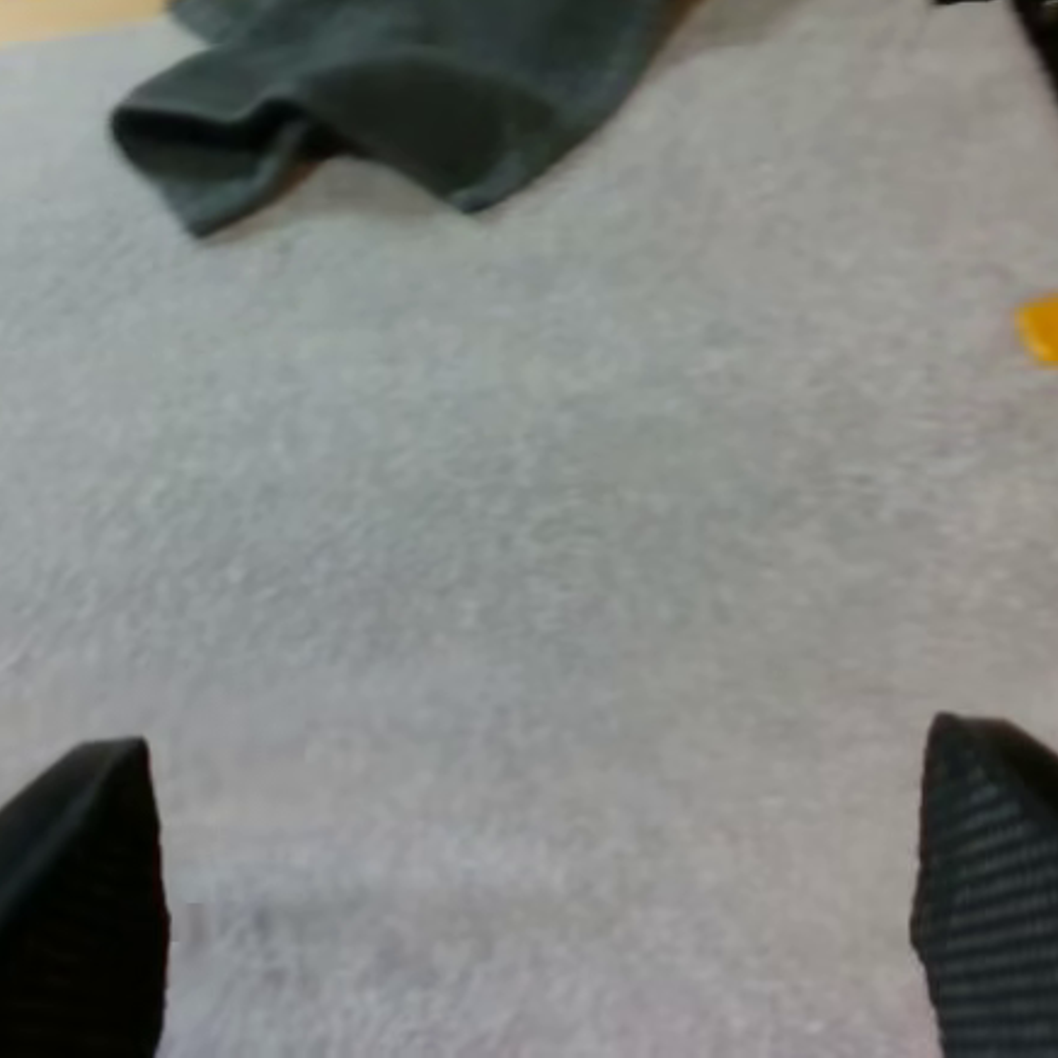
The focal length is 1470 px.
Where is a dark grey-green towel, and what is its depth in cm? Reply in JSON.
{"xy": [451, 39], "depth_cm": 57.5}
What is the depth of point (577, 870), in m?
0.352
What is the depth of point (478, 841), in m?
0.362
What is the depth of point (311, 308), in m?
0.516
